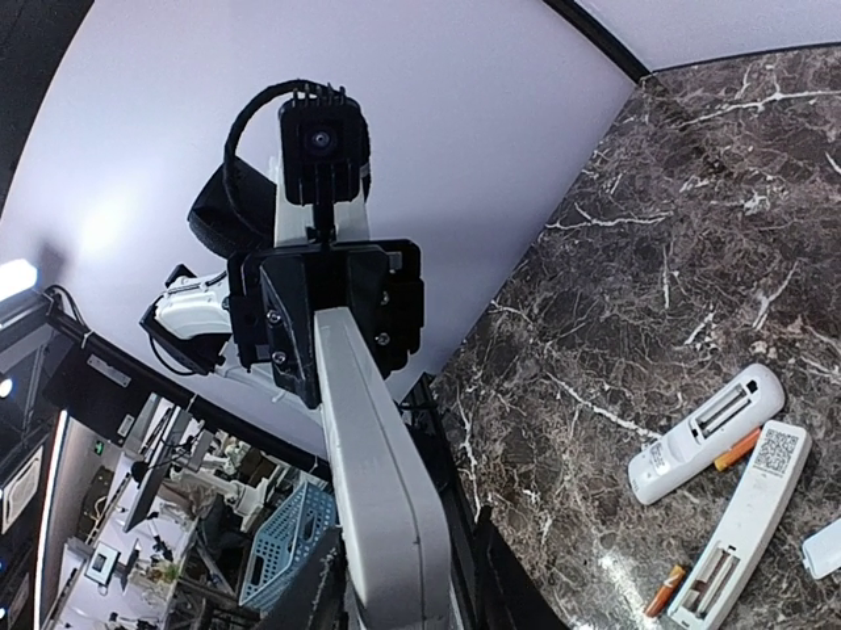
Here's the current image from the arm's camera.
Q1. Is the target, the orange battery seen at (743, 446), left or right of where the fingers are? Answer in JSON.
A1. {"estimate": "right"}

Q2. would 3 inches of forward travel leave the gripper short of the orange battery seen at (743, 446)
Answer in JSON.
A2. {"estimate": true}

